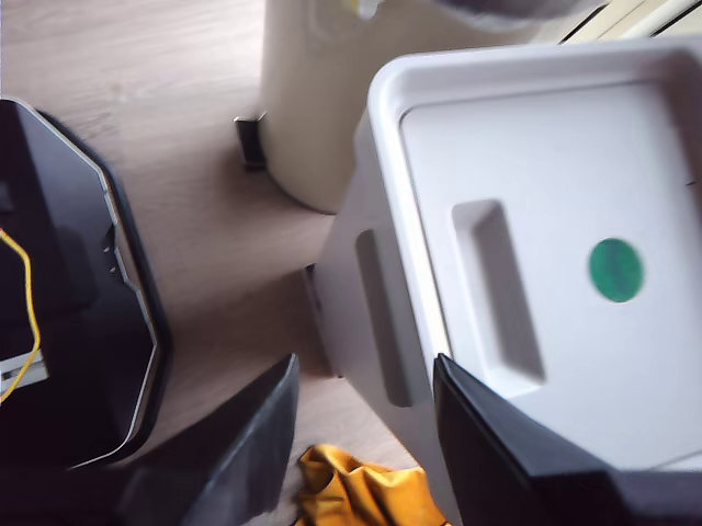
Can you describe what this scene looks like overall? The view looks down at a wood-look floor, with a pale plastic bin on the right and a cream rounded container behind it. A dark container with a yellow cord across it sits on the left, and some crumpled fabric lies on the floor near the bottom. Two dark gripper fingers reach in from the lower edge.
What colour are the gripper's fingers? The gripper's fingers are black.
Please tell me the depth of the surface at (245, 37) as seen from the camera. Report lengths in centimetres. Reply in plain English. Roughly 94.5 cm.
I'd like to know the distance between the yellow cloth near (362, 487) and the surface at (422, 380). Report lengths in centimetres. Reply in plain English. Estimated: 72.3 cm.
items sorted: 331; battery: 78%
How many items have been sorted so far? 331 items
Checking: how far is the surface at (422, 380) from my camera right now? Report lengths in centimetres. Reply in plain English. Depth: 23.8 cm.
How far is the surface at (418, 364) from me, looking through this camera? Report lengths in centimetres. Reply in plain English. It's 24.0 cm away.
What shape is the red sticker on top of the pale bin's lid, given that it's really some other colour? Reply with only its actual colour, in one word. Green
